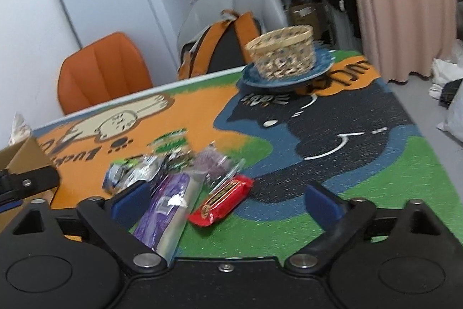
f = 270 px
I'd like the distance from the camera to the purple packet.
approx. 23.0 cm

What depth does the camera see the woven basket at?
approx. 37.2 cm

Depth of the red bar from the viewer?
approx. 23.8 cm

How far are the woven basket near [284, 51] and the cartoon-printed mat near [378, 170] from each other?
approx. 21.8 cm

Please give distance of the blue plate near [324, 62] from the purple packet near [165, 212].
approx. 32.0 cm

